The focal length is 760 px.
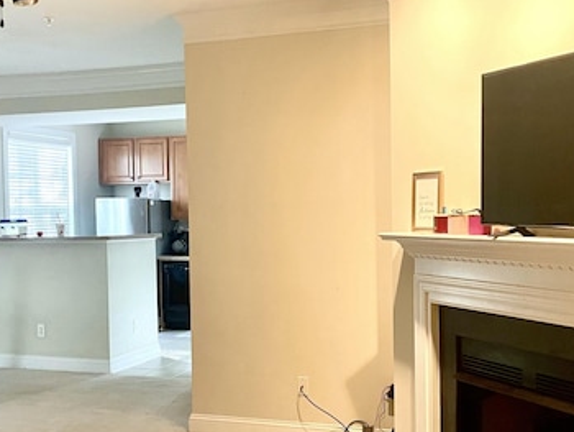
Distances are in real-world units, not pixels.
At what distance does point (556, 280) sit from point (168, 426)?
2909 mm

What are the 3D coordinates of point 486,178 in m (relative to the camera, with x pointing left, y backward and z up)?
(-0.79, -3.01, 0.15)

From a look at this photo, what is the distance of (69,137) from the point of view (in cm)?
903

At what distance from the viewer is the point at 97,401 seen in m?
5.44

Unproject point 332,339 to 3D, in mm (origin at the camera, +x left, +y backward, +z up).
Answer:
(-261, -4366, -716)

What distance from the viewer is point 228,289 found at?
15.0 feet

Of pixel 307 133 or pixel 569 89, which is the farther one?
pixel 307 133

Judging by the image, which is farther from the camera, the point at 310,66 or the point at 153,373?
the point at 153,373

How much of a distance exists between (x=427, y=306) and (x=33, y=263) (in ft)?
14.5

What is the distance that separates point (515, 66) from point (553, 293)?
0.87 metres

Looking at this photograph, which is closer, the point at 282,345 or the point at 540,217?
the point at 540,217

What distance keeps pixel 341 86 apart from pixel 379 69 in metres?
0.23

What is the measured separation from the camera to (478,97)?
3.22 meters

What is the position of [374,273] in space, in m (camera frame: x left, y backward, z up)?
(-0.49, -4.26, -0.33)

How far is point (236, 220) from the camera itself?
455cm

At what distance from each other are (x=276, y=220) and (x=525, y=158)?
1.92m

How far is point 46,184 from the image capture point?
859 cm

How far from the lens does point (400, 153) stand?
3.66m

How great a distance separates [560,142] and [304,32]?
207 centimetres

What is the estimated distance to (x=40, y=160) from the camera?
849 centimetres

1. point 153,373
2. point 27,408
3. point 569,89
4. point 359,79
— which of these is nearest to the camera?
point 569,89

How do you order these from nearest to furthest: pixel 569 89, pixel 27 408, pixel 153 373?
1. pixel 569 89
2. pixel 27 408
3. pixel 153 373

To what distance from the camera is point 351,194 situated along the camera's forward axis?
429cm
